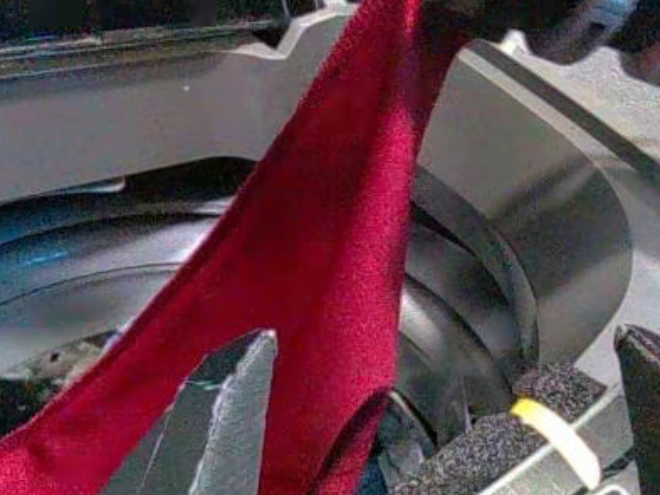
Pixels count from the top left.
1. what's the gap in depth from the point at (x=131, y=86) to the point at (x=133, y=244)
3.2 in
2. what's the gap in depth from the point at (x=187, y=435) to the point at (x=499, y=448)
4.2 in
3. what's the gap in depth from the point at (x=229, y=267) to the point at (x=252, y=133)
4.1 in
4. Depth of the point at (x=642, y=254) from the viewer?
10.7 in
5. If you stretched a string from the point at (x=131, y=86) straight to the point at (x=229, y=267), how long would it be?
4.9 in
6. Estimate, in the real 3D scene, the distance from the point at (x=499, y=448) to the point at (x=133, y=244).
12.7 in
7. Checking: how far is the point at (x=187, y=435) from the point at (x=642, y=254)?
9.5 in
